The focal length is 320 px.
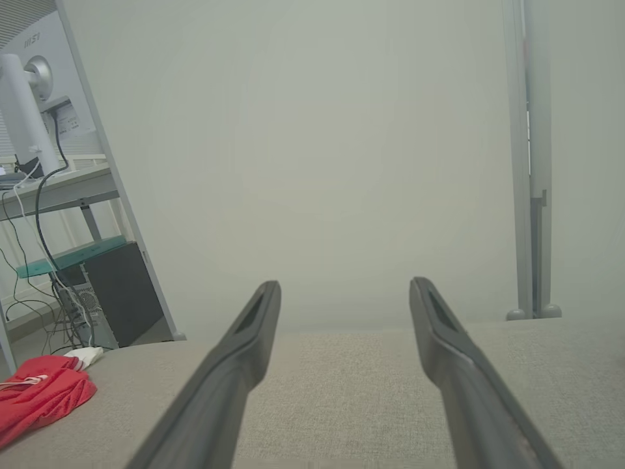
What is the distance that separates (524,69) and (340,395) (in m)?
0.642

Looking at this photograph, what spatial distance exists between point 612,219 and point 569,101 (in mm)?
241

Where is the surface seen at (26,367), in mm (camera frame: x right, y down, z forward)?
(-474, 221, 543)

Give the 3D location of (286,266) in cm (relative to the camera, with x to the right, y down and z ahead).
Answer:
(-6.4, 8.1, 81.9)

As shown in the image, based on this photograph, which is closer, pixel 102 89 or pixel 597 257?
pixel 597 257

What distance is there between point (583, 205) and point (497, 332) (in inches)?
15.12

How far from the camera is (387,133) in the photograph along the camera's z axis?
67.2cm

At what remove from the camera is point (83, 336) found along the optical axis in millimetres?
1541

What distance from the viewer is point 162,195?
88.1 centimetres

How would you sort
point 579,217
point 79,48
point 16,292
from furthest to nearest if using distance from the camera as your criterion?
1. point 16,292
2. point 79,48
3. point 579,217

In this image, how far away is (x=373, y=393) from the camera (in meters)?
0.329

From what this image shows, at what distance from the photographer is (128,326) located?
5.406 ft

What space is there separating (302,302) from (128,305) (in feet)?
4.092

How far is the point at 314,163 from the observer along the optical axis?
0.735 meters

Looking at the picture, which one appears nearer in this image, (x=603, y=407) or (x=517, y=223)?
(x=603, y=407)

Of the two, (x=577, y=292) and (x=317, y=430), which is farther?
(x=577, y=292)

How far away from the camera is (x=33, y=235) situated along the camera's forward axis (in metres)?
2.435

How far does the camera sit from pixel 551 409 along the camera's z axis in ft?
0.826

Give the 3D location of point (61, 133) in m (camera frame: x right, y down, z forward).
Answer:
(-0.855, -0.342, 1.185)

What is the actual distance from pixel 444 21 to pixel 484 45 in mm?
87

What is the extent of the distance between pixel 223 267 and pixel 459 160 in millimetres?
630

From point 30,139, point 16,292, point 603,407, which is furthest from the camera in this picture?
point 16,292

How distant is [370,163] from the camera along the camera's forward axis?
2.284ft
